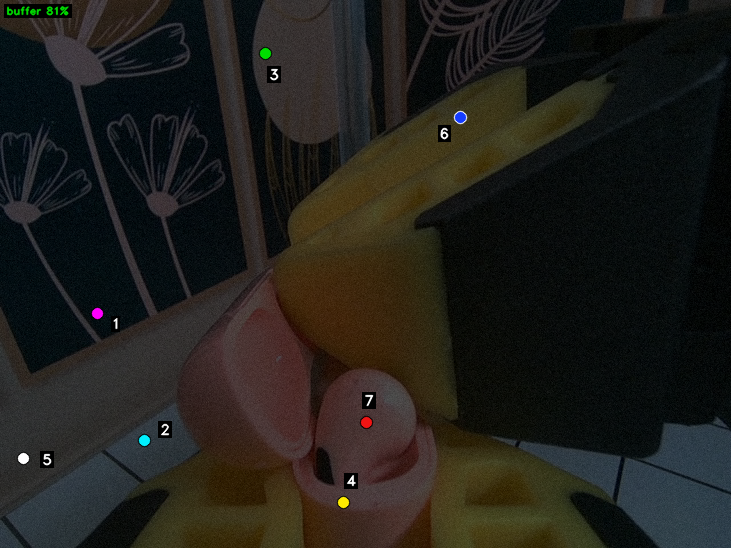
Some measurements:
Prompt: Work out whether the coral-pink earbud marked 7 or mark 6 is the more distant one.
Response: mark 6

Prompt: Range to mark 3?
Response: 64.3cm

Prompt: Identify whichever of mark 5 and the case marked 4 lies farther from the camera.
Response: mark 5

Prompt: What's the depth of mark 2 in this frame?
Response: 53.2cm

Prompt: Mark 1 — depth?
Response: 51.8cm

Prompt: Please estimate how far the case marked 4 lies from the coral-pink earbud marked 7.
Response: 1.1cm

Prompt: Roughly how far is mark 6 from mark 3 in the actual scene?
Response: 63.7cm

